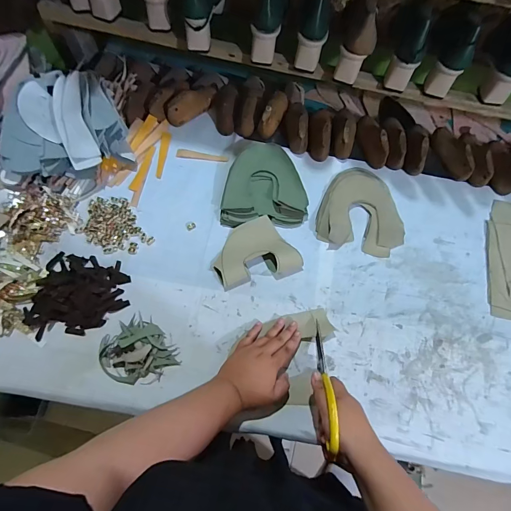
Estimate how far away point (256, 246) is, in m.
0.615
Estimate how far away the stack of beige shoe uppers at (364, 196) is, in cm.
67.9
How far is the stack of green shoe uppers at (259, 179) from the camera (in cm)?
68.0
